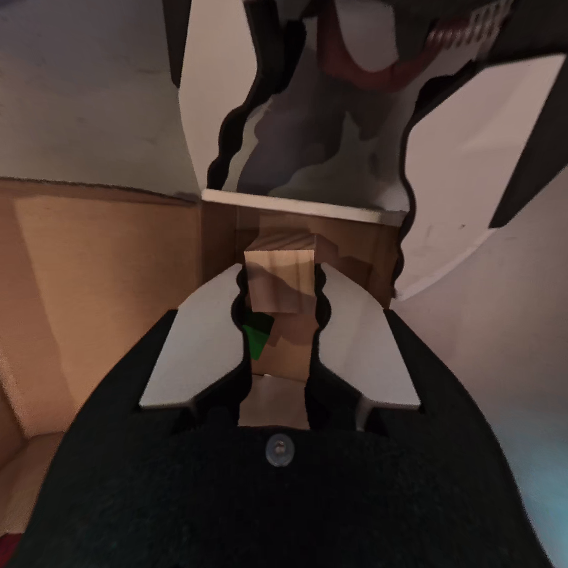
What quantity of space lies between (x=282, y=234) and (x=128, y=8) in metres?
0.154

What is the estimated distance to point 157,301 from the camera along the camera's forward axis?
0.427 feet

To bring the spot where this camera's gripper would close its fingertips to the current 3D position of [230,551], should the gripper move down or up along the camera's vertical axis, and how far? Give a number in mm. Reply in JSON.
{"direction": "down", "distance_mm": 52}

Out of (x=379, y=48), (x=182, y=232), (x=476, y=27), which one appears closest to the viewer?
(x=476, y=27)

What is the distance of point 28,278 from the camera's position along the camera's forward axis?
0.113 meters

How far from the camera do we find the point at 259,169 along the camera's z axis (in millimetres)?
158

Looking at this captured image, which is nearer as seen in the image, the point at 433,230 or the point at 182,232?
the point at 433,230

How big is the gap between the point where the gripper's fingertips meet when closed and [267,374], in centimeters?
11.8

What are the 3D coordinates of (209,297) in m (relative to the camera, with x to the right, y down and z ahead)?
(-0.031, 0.005, 0.099)

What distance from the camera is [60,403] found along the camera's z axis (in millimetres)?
142

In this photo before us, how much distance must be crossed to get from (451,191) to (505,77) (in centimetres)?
2.6

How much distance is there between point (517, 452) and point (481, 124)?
0.290 metres

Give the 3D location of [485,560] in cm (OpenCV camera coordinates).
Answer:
(3.1, 4.2, 3.6)

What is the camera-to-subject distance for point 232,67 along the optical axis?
0.253 feet

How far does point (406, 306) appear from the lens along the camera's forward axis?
0.178 m

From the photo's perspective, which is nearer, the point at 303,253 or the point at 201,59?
the point at 201,59

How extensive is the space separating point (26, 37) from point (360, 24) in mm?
211

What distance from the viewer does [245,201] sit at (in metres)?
0.114

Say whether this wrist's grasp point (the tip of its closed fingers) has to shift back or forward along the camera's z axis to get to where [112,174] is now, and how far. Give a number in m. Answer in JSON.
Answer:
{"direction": "forward", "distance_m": 0.027}

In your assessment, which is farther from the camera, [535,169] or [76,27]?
[76,27]

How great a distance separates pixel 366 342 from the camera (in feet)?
0.257

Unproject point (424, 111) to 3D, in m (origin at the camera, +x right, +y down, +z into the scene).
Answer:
(0.037, -0.045, 0.062)

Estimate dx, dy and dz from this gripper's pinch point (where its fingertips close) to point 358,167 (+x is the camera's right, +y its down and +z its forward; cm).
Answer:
(4.8, -6.4, 0.8)

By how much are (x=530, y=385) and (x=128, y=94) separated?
0.356 meters

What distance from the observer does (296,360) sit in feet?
0.676

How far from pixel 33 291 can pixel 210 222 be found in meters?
0.091

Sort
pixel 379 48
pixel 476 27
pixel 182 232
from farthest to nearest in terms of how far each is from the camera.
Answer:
pixel 182 232, pixel 379 48, pixel 476 27
